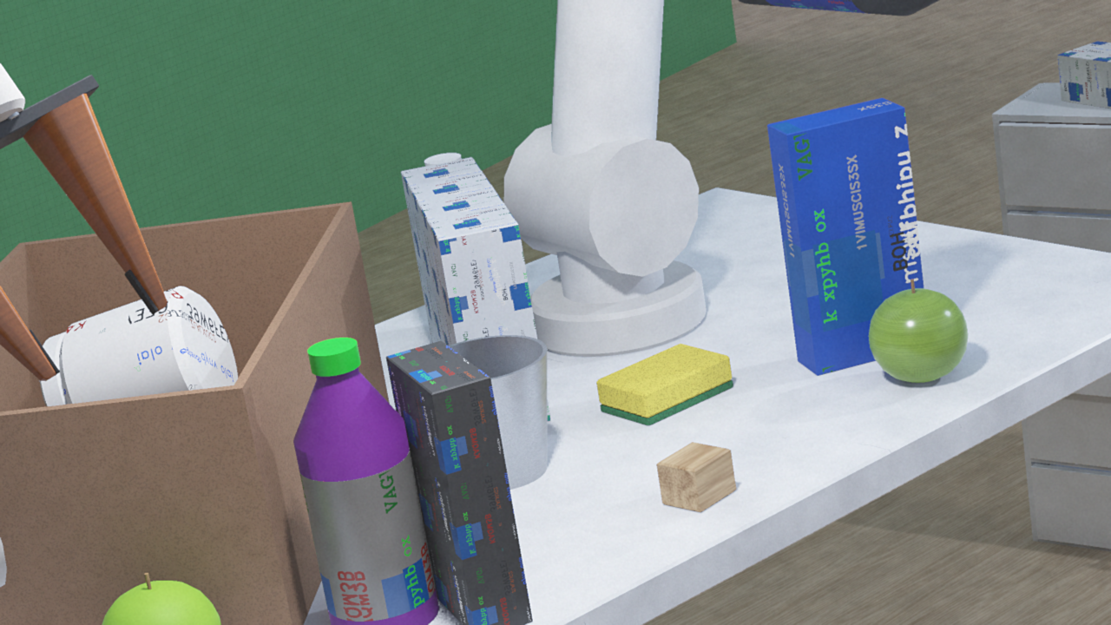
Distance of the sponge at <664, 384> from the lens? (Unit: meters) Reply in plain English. The sponge at <664, 384> sits about 1.69 m away.
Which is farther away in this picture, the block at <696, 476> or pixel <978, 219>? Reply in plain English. Pixel <978, 219>, I'd say.
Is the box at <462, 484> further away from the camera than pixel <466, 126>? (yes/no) no
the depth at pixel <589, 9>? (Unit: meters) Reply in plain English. The camera is 1.80 m from pixel <589, 9>.
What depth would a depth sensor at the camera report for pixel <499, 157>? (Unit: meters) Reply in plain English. Somewhere near 5.93 m.
